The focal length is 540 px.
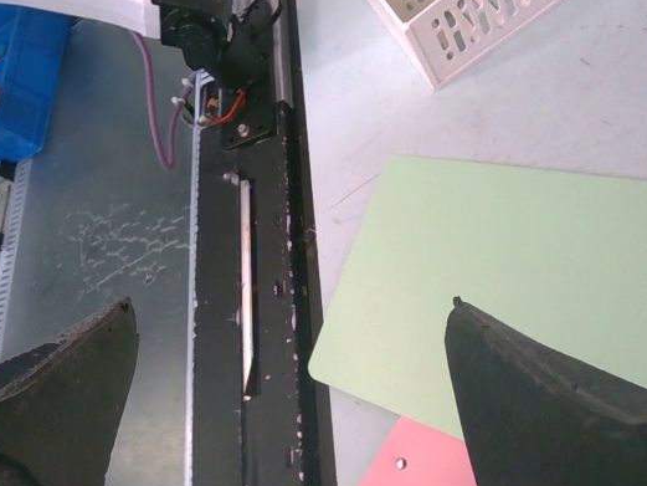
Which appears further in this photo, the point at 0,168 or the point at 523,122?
the point at 0,168

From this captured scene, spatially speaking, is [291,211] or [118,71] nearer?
[291,211]

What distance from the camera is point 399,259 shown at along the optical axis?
46.5cm

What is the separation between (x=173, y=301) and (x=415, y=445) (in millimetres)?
303

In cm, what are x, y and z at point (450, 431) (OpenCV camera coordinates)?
(9.2, 13.8, 39.1)

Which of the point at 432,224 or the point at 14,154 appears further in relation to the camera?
the point at 14,154

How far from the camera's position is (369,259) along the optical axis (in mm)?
478

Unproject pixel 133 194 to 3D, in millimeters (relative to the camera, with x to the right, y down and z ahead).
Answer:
(-241, -61, 668)

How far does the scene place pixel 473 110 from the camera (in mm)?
484

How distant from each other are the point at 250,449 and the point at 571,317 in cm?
28.8

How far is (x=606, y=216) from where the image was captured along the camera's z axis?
0.397 meters

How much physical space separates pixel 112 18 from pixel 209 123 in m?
0.162

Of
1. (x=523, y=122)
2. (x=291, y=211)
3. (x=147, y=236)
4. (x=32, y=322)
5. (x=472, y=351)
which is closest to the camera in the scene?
(x=472, y=351)

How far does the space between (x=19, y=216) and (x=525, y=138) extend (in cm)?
70.8

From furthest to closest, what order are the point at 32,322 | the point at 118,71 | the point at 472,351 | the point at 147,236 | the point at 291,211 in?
1. the point at 118,71
2. the point at 32,322
3. the point at 147,236
4. the point at 291,211
5. the point at 472,351

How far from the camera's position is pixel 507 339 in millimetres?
114

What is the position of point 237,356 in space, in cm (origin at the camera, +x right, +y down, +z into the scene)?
(-8.3, 10.9, 51.1)

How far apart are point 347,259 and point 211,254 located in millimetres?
162

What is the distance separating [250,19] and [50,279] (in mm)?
424

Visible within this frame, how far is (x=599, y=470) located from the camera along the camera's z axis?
0.076 metres

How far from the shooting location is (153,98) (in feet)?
2.346

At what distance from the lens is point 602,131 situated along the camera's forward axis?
0.423 m

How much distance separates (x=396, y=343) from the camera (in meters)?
0.437
